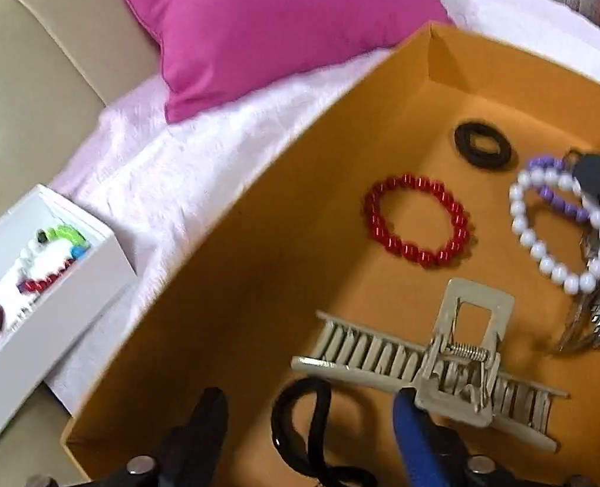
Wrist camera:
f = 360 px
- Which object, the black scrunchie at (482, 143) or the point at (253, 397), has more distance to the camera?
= black scrunchie at (482, 143)
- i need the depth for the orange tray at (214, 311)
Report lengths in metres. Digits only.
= 0.154
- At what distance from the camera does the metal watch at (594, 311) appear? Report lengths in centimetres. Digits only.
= 14.6
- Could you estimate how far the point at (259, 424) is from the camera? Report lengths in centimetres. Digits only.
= 14.5
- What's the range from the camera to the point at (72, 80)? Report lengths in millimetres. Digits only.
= 279
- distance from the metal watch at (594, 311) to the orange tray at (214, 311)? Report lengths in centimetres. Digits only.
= 19.7
